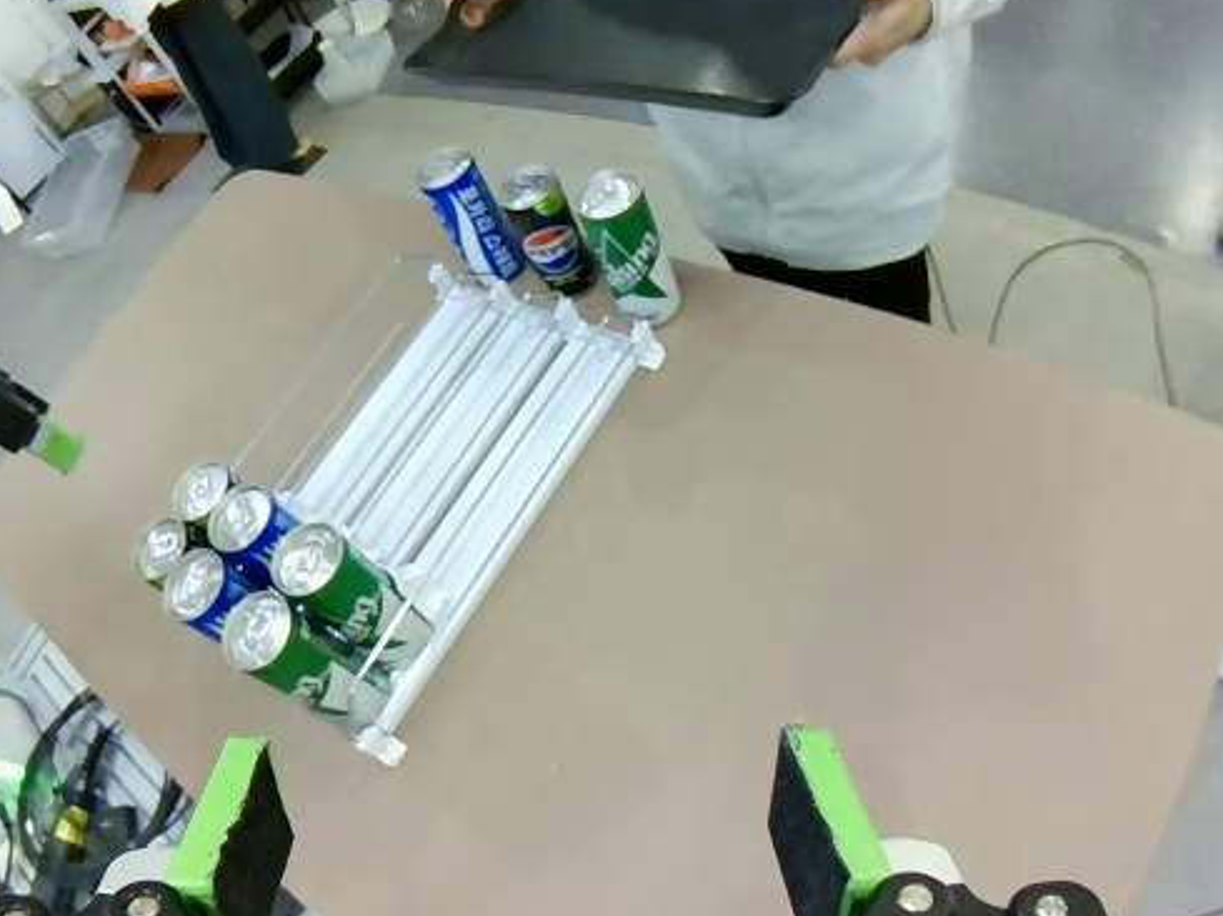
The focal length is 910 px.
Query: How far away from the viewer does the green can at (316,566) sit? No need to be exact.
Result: 0.54 meters
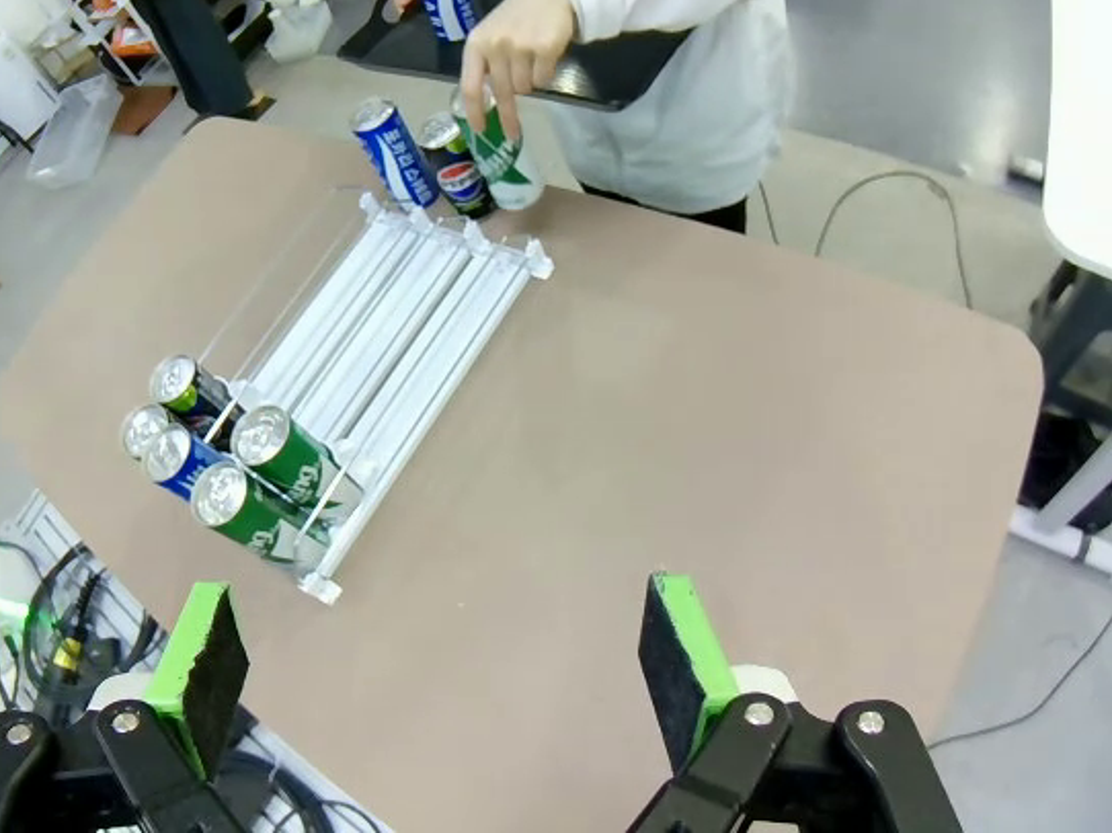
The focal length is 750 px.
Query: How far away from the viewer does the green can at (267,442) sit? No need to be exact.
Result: 0.54 meters
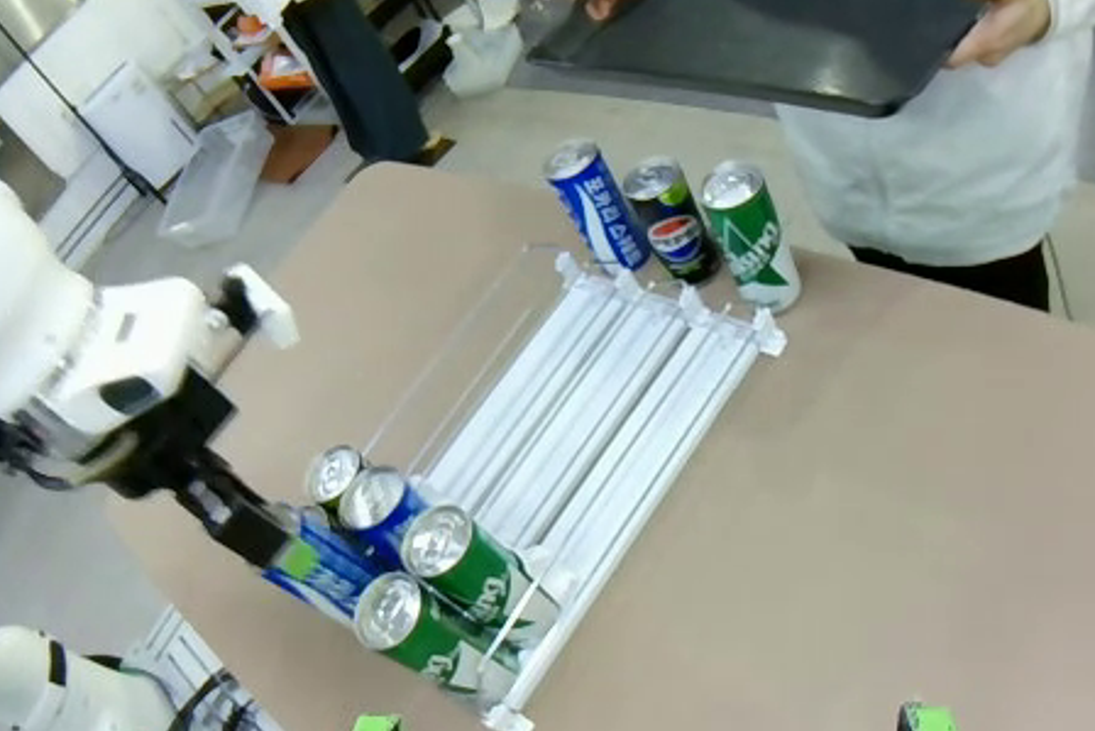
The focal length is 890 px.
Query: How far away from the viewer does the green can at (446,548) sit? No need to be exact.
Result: 0.54 meters
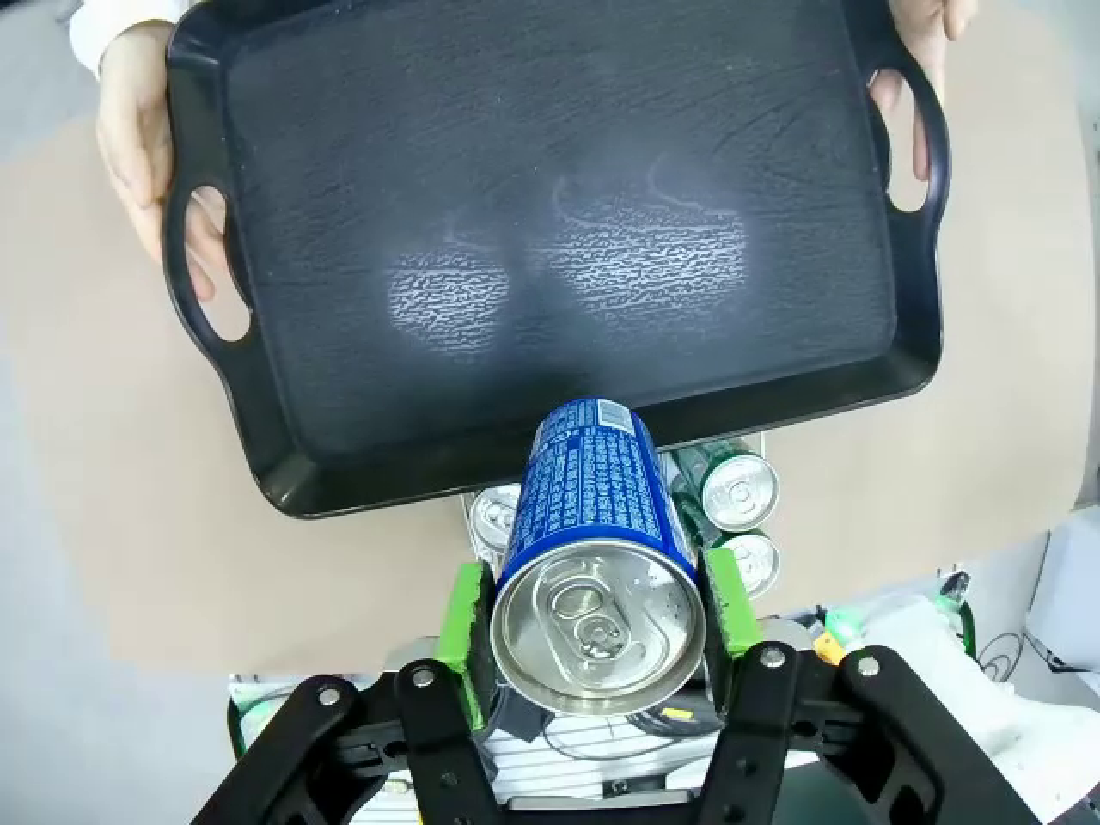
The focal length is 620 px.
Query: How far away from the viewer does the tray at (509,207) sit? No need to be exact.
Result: 0.30 meters
